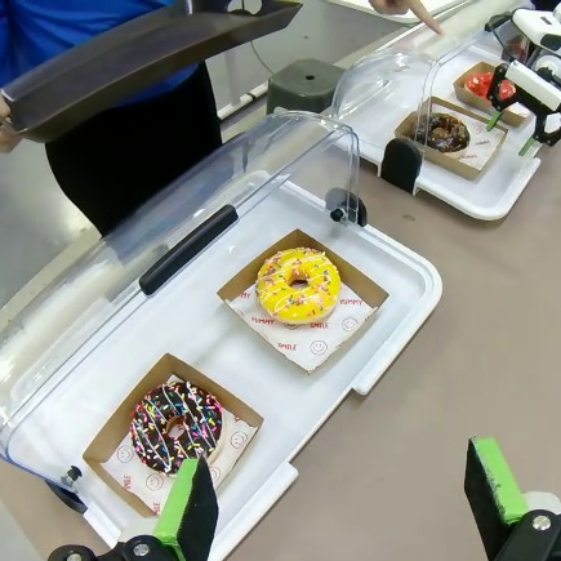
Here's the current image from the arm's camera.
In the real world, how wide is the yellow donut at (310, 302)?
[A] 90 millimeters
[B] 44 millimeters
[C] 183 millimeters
[A] 90 millimeters

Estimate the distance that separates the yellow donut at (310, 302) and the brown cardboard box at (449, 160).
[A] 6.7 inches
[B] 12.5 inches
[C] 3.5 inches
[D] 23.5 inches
[B] 12.5 inches

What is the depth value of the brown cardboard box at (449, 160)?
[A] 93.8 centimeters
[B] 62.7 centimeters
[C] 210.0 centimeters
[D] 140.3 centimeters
[B] 62.7 centimeters

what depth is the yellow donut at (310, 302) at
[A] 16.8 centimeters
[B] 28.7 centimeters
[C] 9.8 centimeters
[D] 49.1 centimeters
[D] 49.1 centimeters

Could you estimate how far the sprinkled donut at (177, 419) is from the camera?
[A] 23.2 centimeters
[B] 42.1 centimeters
[B] 42.1 centimeters

